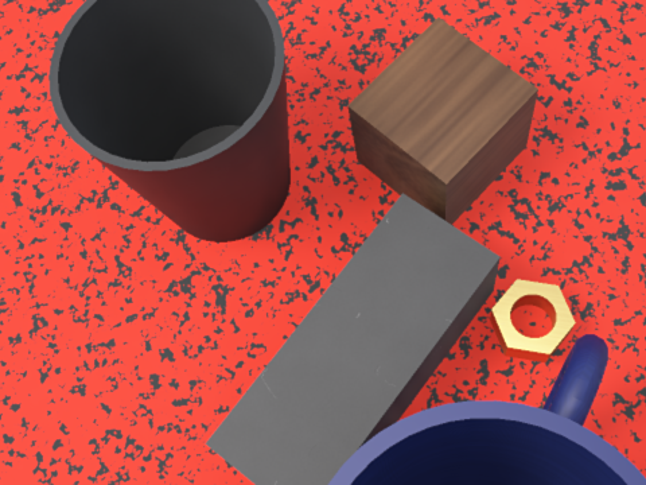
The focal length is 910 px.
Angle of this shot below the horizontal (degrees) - 68 deg
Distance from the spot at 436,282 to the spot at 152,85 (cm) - 13.1 cm
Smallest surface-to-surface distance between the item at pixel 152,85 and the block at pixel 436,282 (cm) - 4.1 cm
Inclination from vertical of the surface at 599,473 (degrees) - 3 deg
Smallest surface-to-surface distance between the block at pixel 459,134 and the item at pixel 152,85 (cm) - 2.2 cm
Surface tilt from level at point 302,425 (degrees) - 0 deg
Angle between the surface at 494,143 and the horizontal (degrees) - 89 deg
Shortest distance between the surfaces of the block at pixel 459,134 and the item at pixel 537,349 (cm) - 3.5 cm
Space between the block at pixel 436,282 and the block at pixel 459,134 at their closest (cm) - 0.9 cm
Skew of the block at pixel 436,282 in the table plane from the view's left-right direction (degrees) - 52 deg
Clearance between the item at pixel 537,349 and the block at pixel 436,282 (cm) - 0.5 cm
